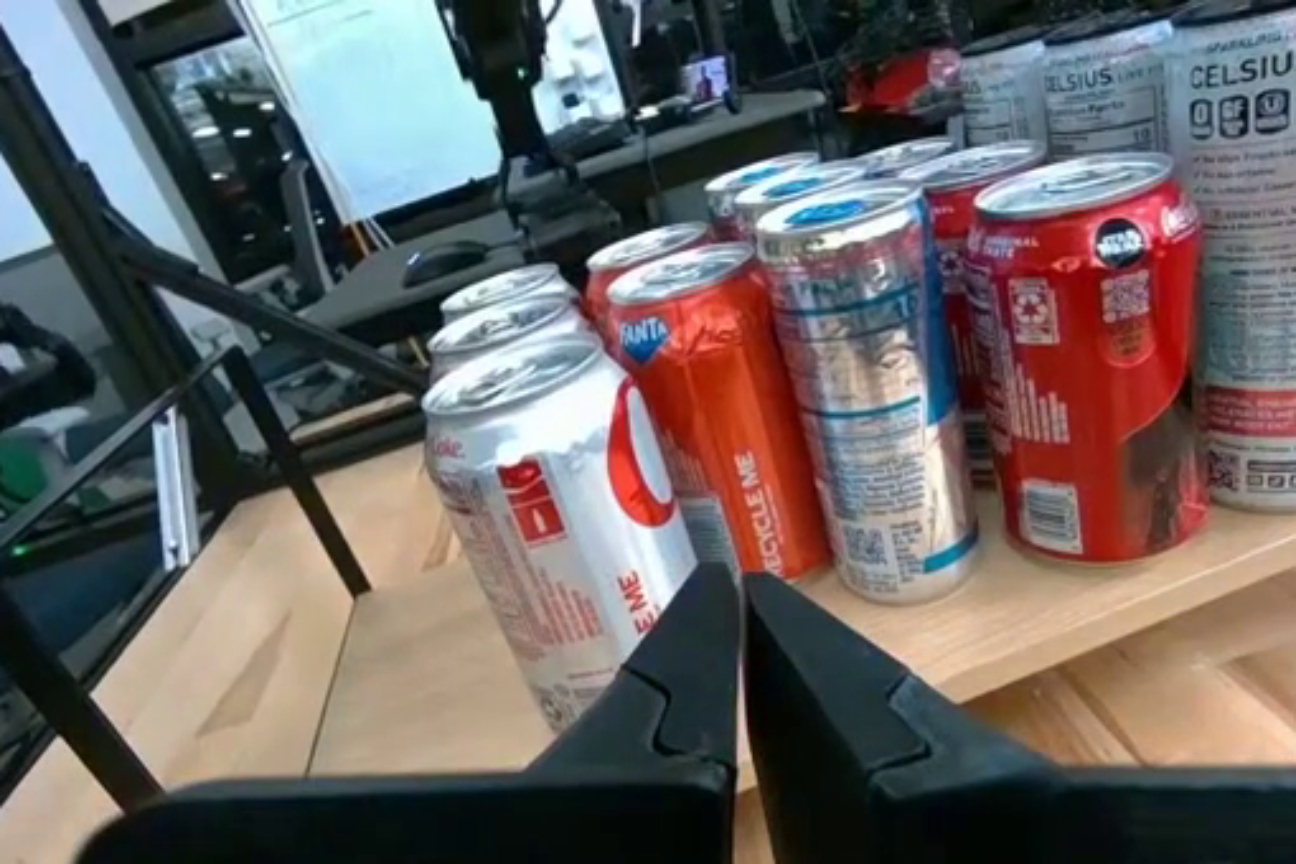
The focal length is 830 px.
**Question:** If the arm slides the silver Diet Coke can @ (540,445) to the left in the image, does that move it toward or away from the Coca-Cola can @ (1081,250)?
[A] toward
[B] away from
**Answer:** B

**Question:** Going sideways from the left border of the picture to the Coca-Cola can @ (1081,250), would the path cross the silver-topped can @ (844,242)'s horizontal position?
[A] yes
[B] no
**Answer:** A

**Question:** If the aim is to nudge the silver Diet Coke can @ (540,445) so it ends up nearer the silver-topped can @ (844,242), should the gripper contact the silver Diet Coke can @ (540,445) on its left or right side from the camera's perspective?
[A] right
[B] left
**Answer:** B

